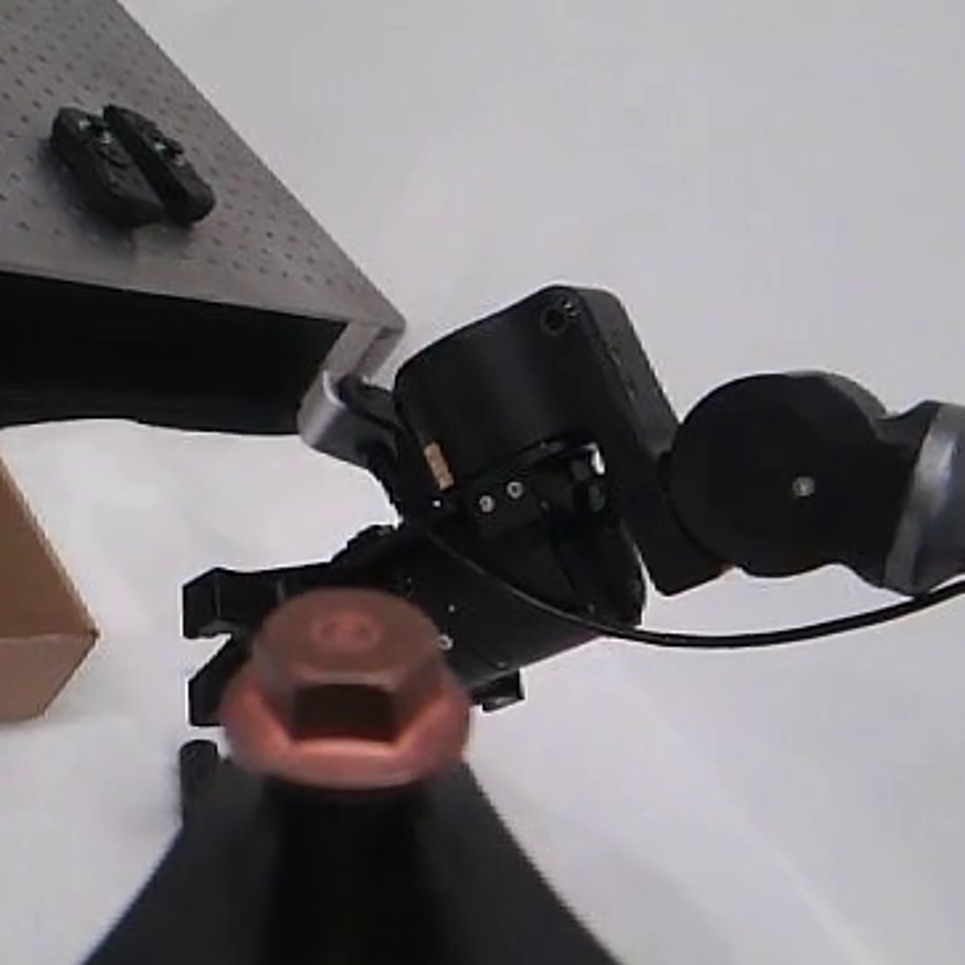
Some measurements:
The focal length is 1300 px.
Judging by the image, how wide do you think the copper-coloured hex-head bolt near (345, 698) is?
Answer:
about 1.8 centimetres
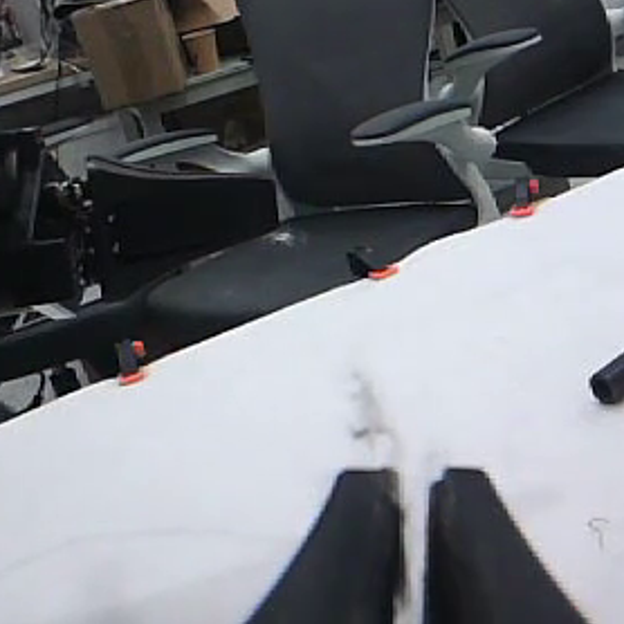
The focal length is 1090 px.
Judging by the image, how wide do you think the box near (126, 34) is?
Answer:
about 19.0 centimetres
